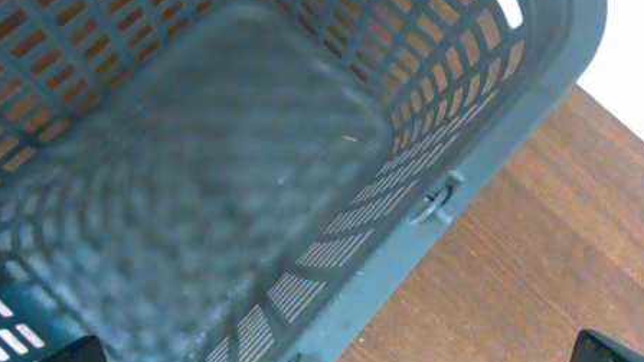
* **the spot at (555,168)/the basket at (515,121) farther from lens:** the spot at (555,168)
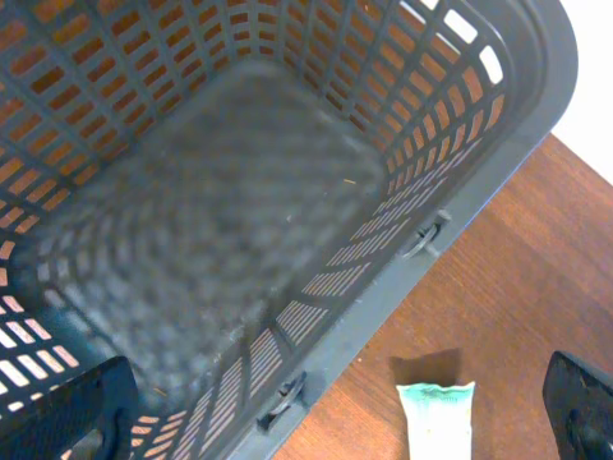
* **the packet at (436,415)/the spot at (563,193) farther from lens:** the spot at (563,193)
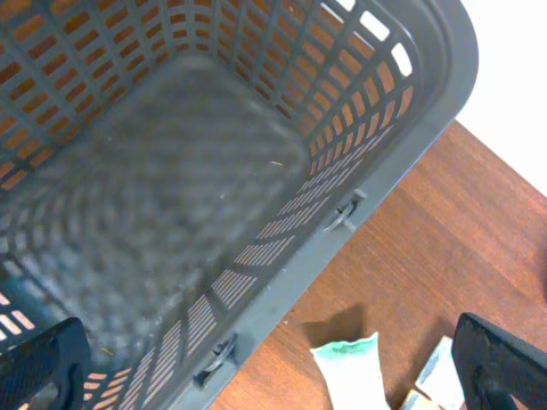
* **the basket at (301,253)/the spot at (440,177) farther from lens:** the spot at (440,177)
